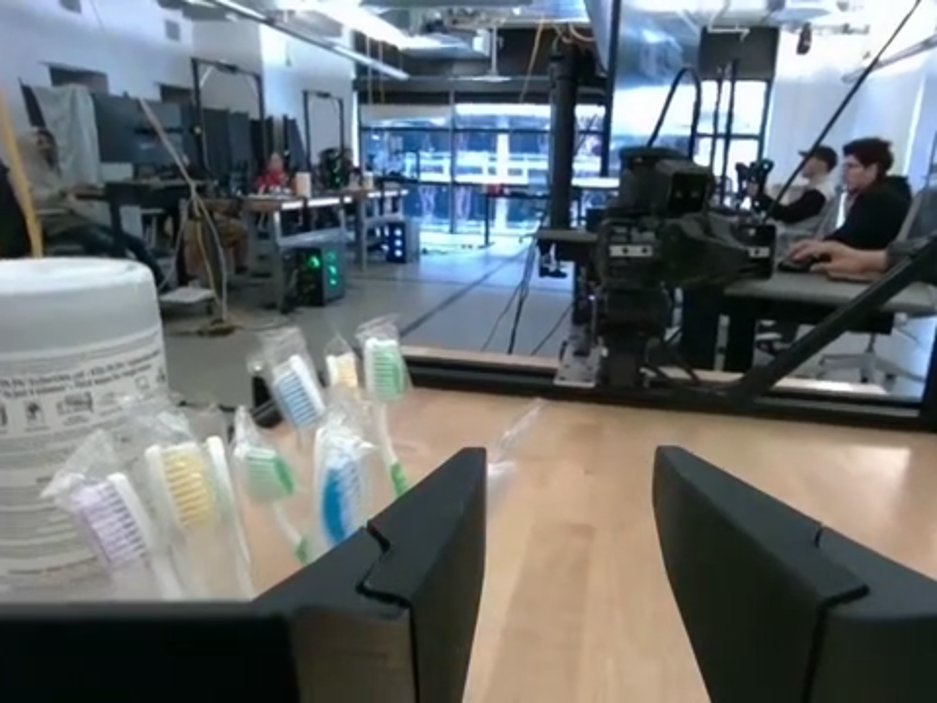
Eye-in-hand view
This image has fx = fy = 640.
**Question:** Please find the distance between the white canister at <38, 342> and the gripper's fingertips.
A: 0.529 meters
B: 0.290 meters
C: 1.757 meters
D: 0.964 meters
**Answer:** B

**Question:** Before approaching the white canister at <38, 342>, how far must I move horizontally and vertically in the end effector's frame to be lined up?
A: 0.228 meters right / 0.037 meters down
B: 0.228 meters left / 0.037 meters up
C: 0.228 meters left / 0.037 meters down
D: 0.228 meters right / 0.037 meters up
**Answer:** C

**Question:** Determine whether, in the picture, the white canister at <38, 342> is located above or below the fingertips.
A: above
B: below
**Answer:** A

